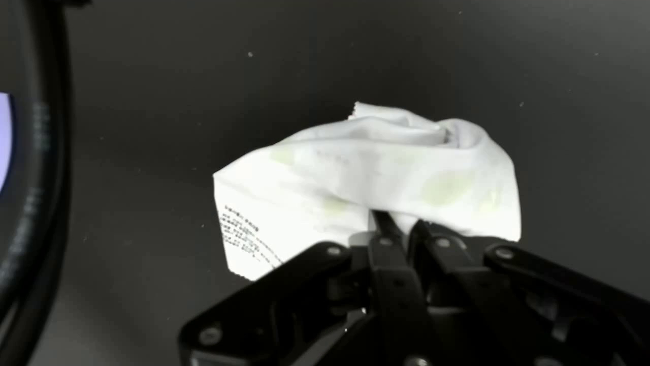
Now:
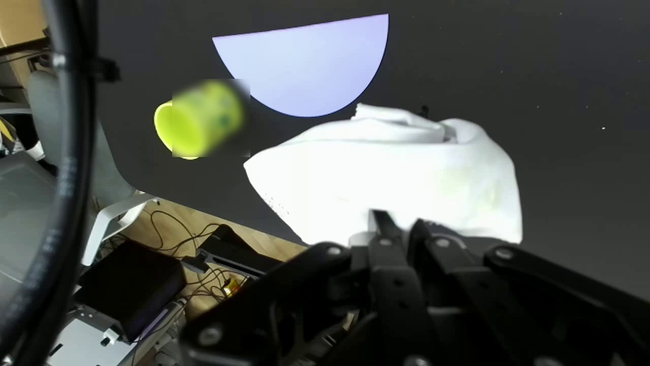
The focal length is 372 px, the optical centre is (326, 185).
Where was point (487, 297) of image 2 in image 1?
on the gripper
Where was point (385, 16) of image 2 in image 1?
[5, 96]
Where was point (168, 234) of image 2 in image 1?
out of view
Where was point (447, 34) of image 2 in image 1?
[114, 149]
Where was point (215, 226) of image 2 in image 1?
out of view
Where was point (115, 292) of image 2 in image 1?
out of view
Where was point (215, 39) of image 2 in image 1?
out of view
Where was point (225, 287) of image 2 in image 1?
out of view
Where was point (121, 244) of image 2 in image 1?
out of view
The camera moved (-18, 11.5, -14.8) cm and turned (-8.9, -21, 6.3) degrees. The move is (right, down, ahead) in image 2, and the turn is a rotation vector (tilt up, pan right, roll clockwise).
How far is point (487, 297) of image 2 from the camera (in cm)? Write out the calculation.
In image 1: it moves with the camera, so can't triangulate
Depth ~ 9.2 cm
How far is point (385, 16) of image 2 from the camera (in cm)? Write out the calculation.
In image 1: (5, 96)
Lens distortion: small
With the camera's turn undone = (5, 96) rotated by (8.9, 21, -6.3) degrees = (176, 81)
Parallax in x = 176 - 385 = -209 px
Pixels from centre = 176 - 326 = -150 px
Depth = (focal length * move right - pixels from centre * move ahead) / parallax = (372 * (-18) - (-150) * (-14.8)) / (-209) = (-6696 - 2220) / (-209) = -8916 / (-209) = 42.7 cm
